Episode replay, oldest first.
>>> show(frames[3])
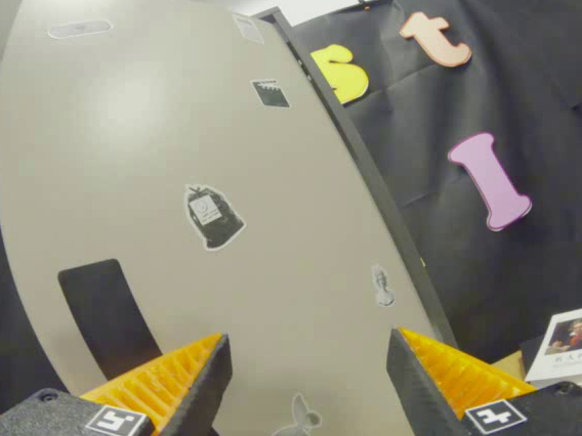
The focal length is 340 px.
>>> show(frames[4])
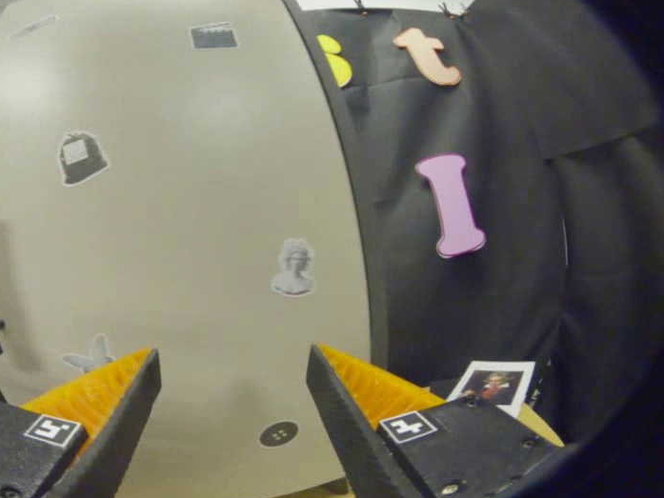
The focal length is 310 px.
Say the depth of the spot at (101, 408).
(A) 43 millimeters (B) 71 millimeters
(B)
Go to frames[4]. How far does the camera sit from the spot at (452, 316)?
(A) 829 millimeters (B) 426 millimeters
(A)
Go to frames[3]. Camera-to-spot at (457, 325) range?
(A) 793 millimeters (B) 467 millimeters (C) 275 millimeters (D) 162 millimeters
(A)
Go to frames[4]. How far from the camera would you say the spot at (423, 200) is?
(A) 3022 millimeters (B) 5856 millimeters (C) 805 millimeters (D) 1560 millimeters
(C)
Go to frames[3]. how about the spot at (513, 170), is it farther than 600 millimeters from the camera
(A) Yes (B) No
(A)
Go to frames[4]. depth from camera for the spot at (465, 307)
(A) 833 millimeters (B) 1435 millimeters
(A)
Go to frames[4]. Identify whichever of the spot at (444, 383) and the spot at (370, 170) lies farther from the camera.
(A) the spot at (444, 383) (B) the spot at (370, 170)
(B)
